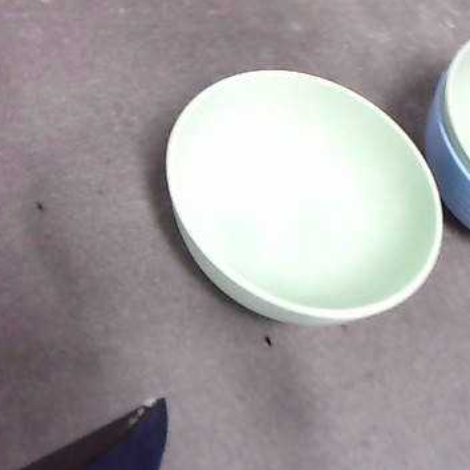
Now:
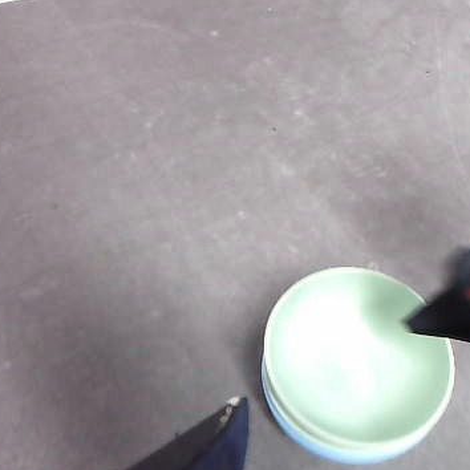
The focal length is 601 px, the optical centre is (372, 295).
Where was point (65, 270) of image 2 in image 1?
out of view
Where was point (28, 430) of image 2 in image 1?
[139, 87]
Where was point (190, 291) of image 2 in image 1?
[336, 21]
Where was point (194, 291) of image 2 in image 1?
[340, 23]
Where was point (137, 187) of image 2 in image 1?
out of view
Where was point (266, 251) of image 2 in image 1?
[420, 16]
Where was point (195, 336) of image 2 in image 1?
[336, 67]
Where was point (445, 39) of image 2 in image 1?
out of view
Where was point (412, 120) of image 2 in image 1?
out of view
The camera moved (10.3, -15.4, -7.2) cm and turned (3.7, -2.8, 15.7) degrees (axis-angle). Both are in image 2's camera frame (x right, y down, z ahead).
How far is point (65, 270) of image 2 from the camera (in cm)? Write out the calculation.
Same point in image 1: out of view, so can't triangulate
Depth ≈ 50.4 cm
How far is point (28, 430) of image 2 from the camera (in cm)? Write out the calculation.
Same point in image 1: (139, 87)
Lens distortion: small
Without the rotation = (139, 87) rotated by (-3.7, 2.8, -15.7) degrees = (135, 196)
Parallax in y = 196 - 430 = -234 px
Pixels from centre = 196 - 295 = -99 px
Depth = (focal length × move down - pixels from centre × move ahead) / parallax = (601 × (-15.4) - (-99) × (-7.2)) / (-234) = (-9255.4 - 712.8) / (-234) = -9968.2 / (-234) = 42.6 cm
